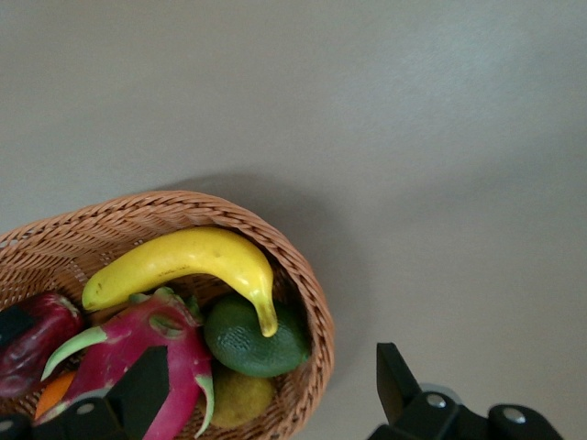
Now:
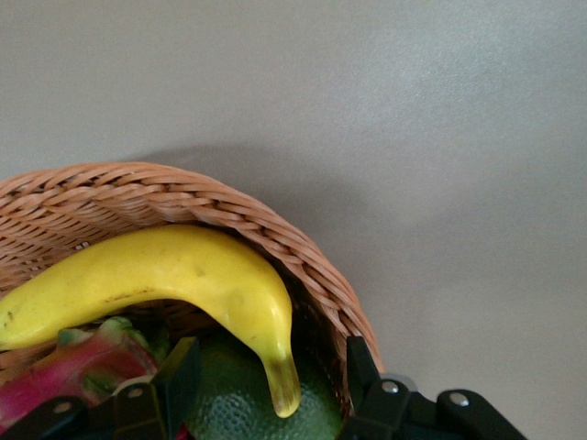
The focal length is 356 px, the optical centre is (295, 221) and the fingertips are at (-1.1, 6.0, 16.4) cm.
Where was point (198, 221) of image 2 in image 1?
[215, 224]
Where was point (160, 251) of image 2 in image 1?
[192, 243]
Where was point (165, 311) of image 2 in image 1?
[194, 285]
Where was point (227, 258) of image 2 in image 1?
[233, 246]
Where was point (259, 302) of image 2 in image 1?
[252, 272]
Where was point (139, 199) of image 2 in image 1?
[180, 212]
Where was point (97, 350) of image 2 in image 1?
[155, 305]
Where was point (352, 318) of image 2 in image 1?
[307, 279]
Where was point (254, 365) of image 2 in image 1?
[250, 309]
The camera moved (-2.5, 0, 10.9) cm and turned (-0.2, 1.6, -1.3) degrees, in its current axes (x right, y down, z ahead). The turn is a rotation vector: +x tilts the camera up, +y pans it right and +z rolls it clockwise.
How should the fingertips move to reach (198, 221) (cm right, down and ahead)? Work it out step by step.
Match in image 1: (215, 224)
Lens distortion: small
With the camera's turn undone = (215, 224) rotated by (0.2, -1.6, 1.3) degrees = (204, 221)
Parallax in x = 204 - 198 = 6 px, too small to triangulate
Estimated depth ≈ 17.1 cm
Right of the camera = (x - centre x) · depth / focal length = (198 - 295) · 17.1 / 356 = -4.7 cm
Down from the camera = (y - centre y) · depth / focal length = (221 - 221) · 17.1 / 356 = 0.0 cm
Offset = (right, down, depth) - fingertips = (-4.7, 0.0, 17.1) - (-1.1, 6.0, 16.4) = (-3.6, -6.0, 0.7) cm
Between the fingers? no
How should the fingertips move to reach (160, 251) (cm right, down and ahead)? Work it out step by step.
Match in image 1: (192, 243)
Lens distortion: small
With the camera's turn undone = (192, 243) rotated by (0.2, -1.6, 1.3) degrees = (181, 239)
Parallax in x = 181 - 160 = 21 px
Pixels from centre = 181 - 295 = -114 px
Depth = (focal length · move right - pixels from centre · move ahead) / parallax = (356 · (-2.5) - (-114) · 10.9) / 21 = (-890 - (-1242.6)) / 21 = 352.6 / 21 = 16.8 cm
Right of the camera = (x - centre x) · depth / focal length = (160 - 295) · 16.8 / 356 = -6.4 cm
Down from the camera = (y - centre y) · depth / focal length = (251 - 221) · 16.8 / 356 = 1.4 cm
Offset = (right, down, depth) - fingertips = (-6.4, 1.4, 16.8) - (-1.1, 6.0, 16.4) = (-5.3, -4.6, 0.4) cm
Between the fingers? no
